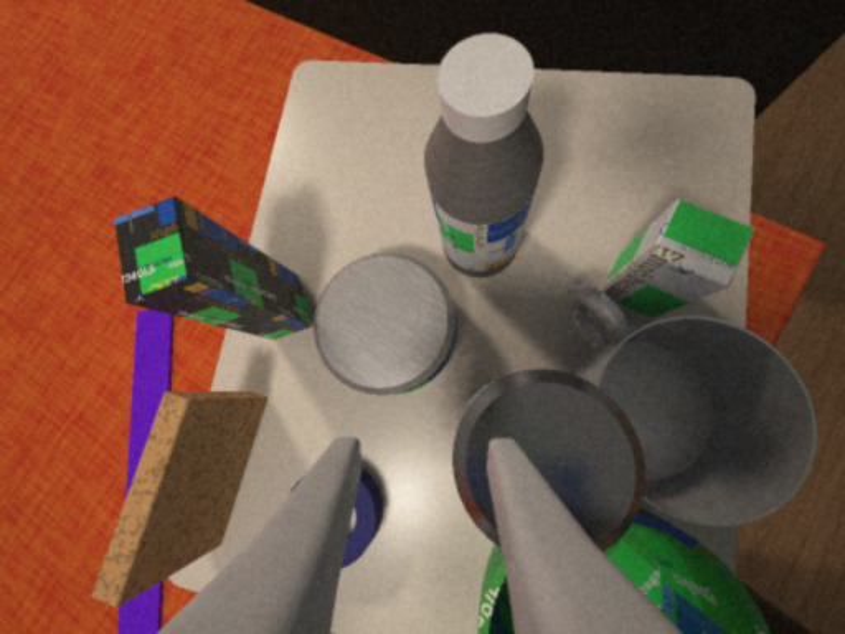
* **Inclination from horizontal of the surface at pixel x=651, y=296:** 90°
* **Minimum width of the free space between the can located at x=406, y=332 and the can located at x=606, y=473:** 25 millimetres
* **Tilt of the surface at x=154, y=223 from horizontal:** 0°
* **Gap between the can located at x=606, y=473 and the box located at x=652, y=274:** 72 millimetres
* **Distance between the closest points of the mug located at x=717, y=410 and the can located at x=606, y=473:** 5 millimetres
